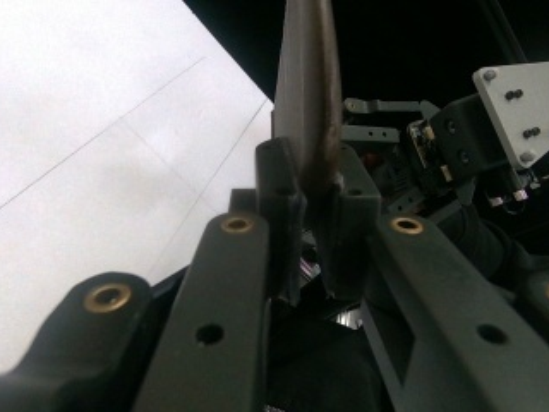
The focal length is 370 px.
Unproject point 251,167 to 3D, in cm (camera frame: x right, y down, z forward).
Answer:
(-2.6, -4.3, 41.6)

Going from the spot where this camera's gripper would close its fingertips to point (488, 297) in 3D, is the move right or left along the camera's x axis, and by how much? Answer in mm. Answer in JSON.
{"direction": "right", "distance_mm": 30}

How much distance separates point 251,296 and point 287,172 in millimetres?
44

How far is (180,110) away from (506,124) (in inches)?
11.04

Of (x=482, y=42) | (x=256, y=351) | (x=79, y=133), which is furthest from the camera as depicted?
(x=482, y=42)

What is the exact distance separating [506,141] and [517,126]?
0.41 inches

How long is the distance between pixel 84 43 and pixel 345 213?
12.58 inches

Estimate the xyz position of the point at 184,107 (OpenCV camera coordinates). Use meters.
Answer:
(-0.091, -0.099, 0.374)

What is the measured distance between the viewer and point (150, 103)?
1.114ft

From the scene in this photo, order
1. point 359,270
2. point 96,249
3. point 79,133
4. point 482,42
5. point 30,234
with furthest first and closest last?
point 482,42 → point 79,133 → point 96,249 → point 30,234 → point 359,270

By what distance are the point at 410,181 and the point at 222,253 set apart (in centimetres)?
19.2

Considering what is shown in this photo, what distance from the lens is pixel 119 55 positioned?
33.6cm

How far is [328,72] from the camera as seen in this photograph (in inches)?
3.17

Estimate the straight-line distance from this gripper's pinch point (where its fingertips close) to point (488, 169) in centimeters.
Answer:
15.9

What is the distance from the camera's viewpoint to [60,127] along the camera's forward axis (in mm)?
259

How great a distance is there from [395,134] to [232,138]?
0.22 meters

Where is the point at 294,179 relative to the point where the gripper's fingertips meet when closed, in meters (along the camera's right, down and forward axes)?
(0.000, -0.002, -0.013)

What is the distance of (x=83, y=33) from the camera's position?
1.035 ft

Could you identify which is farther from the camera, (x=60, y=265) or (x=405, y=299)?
(x=60, y=265)

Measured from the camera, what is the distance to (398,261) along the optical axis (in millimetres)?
70

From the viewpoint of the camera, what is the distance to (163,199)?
0.983 feet

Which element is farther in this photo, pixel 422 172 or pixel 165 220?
pixel 165 220

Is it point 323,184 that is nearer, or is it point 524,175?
point 323,184

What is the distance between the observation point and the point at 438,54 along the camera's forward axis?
1.05 meters

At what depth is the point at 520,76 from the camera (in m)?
0.20

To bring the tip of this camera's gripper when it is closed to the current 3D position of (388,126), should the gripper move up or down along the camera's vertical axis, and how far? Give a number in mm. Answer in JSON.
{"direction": "up", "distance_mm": 48}

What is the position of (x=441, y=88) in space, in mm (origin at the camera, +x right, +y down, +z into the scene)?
(498, -351, 1103)
